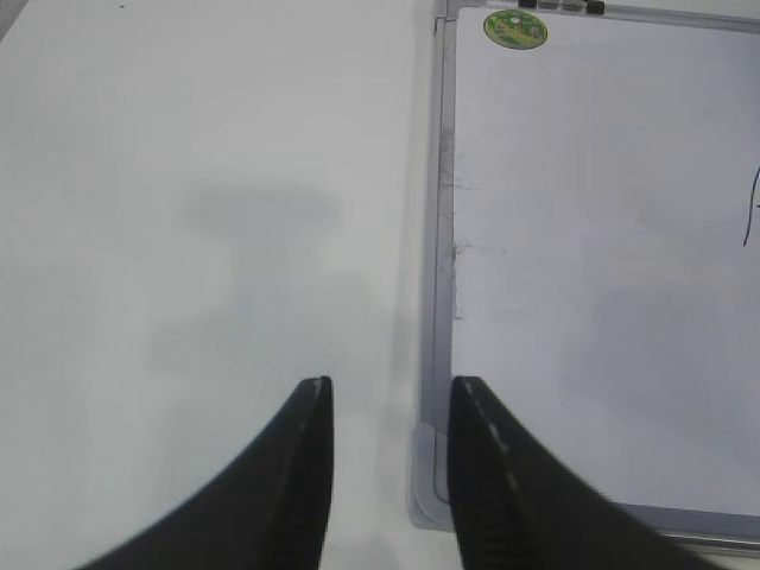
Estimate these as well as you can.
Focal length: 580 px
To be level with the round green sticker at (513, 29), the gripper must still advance 39.7 centimeters.
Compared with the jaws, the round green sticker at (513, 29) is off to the right.
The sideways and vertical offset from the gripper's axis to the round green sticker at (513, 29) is 10.0 centimeters to the right and 8.0 centimeters up.
